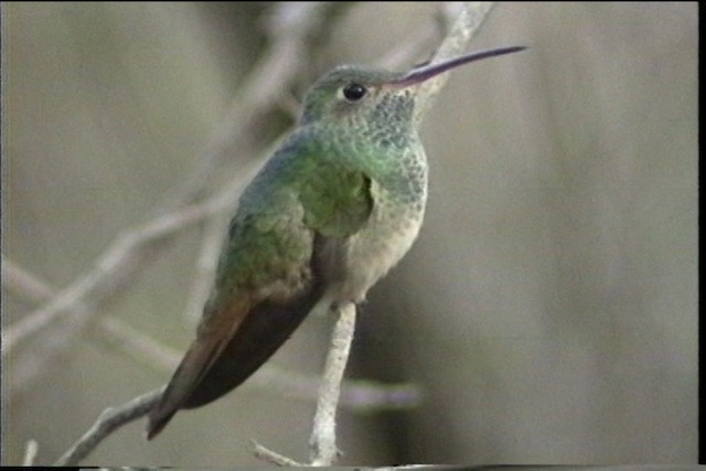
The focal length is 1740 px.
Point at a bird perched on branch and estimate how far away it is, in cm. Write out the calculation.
Position in the image: (313, 226)
Edges: (154, 435), (485, 51)
Span in the image = sqrt((485 - 154)^2 + (435 - 51)^2) = 507 px
True span ≈ 8.2 cm
Distance = focal length * true span / span in the image = 1740 * 8.2 / 507 = 28.1 cm
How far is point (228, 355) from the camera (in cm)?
27.8
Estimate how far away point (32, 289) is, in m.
0.402
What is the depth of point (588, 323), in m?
0.410
